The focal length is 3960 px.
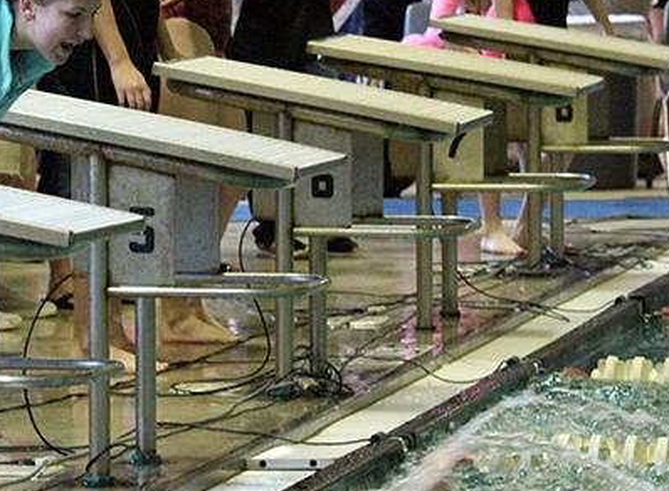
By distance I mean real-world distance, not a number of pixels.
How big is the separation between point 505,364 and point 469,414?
109 centimetres

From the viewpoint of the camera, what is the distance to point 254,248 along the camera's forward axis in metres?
15.9

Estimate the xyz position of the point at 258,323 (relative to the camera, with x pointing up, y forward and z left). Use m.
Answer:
(-0.25, 12.74, 0.25)

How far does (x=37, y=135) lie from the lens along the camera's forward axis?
9058mm

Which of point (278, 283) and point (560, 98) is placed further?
point (560, 98)

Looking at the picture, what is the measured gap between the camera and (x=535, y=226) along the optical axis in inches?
567

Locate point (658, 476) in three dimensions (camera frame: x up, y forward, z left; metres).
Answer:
(-0.51, 8.84, -0.72)

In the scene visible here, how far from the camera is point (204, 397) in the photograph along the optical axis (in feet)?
34.4

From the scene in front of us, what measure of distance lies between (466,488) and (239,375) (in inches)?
90.5

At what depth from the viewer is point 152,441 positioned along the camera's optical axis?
29.5ft

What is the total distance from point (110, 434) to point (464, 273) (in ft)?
18.5

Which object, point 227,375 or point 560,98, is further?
point 560,98

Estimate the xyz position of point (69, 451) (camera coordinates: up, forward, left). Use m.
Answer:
(-0.48, 9.29, 0.62)

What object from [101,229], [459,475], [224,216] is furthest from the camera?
[224,216]

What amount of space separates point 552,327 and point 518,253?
261cm

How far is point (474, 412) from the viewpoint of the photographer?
10075 millimetres

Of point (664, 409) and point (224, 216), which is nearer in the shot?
point (664, 409)

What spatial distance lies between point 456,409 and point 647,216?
320 inches

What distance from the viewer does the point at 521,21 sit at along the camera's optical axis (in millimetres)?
15772

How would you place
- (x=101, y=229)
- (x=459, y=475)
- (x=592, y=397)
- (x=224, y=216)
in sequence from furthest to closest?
1. (x=224, y=216)
2. (x=592, y=397)
3. (x=459, y=475)
4. (x=101, y=229)

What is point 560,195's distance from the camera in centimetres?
1461

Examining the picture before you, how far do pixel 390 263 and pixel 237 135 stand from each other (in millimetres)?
6227

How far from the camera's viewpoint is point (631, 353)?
1210cm
